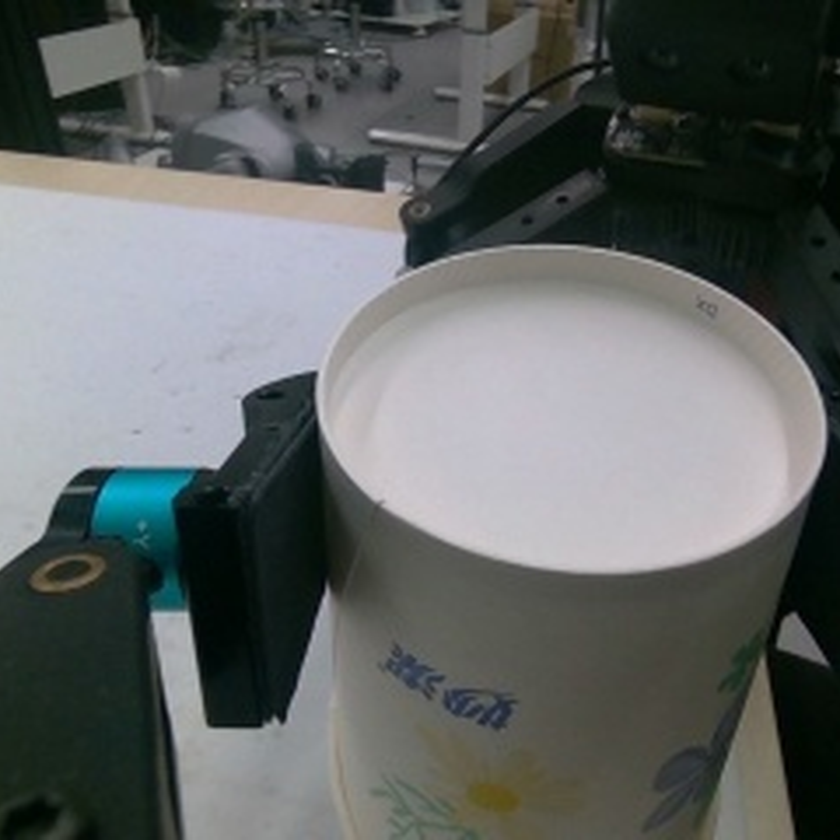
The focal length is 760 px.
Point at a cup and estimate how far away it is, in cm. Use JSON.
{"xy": [561, 526], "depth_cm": 7.9}
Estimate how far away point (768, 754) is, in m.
0.204
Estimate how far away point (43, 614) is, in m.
0.062
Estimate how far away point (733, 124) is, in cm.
16.4
